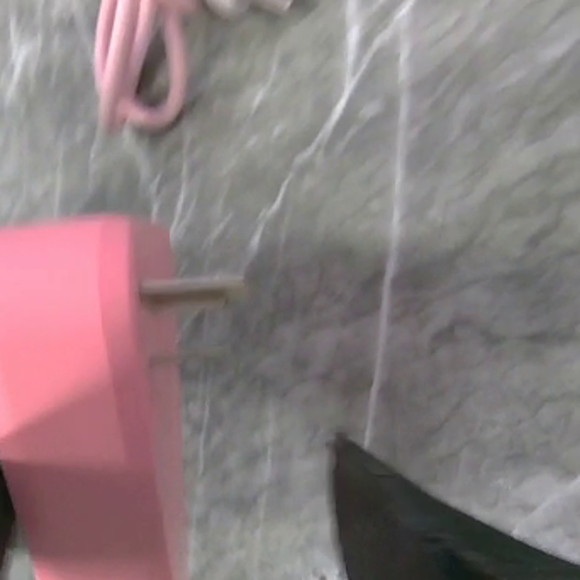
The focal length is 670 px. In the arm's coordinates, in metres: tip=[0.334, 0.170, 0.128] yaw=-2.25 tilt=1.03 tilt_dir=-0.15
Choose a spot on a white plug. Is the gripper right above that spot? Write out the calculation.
White plug: at (272, 0)
Spot straight below the gripper: (172, 457)
Error right in the image ≈ -0.043 m, after correcting for the viewing angle (in raw pixels, the point is right of the landing spot)
Error up in the image ≈ 0.155 m
Image right, in the arm's axes = (cos(yaw), sin(yaw)) = (cos(-2.25), sin(-2.25)) = (-0.628, -0.778)
Image up, in the arm's axes = (-sin(yaw), cos(yaw)) = (0.778, -0.628)
Move = error right × image right + error up × image up = -0.043 × (-0.628, -0.778) + 0.155 × (0.778, -0.628) = (0.148, -0.064) m
Goal = tip + move = (0.334, 0.170) + (0.148, -0.064) = (0.482, 0.106) m
Length of the move = √(0.148² + (-0.064)²) = 0.161 m
Lined up (within 0.02 m)? 0.161 ≥ 0.02, so no
